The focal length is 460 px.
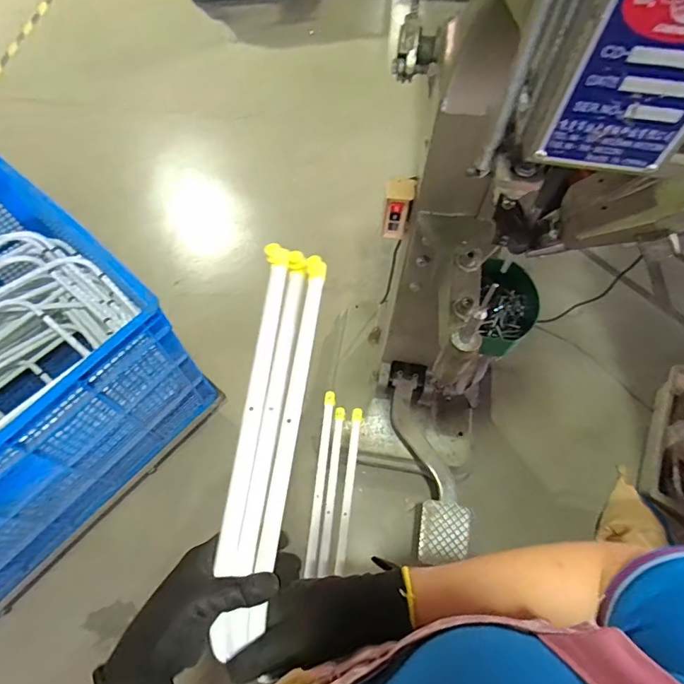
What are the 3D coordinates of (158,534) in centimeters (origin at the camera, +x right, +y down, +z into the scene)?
(-57.8, 60.7, 144.0)

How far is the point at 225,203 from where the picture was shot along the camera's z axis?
2.088 metres

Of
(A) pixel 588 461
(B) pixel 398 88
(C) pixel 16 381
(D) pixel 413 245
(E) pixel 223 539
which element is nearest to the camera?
(E) pixel 223 539

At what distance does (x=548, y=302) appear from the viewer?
175.9 cm

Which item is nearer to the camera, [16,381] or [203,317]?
[16,381]

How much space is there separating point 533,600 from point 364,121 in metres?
2.761

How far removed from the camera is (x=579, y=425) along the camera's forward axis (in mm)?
1602

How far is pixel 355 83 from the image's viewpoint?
2532 millimetres

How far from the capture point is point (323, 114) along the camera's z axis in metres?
2.594

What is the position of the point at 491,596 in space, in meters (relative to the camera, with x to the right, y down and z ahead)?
(0.111, 0.188, 0.339)

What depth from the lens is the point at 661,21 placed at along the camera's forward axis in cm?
20.0

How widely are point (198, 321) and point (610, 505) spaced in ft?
5.481

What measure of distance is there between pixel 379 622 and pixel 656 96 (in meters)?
0.389

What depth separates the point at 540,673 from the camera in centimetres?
20.5

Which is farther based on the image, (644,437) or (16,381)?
(644,437)

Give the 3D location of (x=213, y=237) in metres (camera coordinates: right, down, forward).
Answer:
(-0.573, -0.469, 2.037)

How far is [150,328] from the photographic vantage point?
3.202 ft

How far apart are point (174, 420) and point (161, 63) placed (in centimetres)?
167.9

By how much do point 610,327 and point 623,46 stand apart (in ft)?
6.143

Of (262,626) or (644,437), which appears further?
(644,437)

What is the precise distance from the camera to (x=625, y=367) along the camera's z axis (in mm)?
1771

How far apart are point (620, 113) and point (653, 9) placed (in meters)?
0.052

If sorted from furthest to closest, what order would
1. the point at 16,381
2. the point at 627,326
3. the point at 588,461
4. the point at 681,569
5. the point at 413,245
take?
the point at 627,326 → the point at 588,461 → the point at 16,381 → the point at 413,245 → the point at 681,569
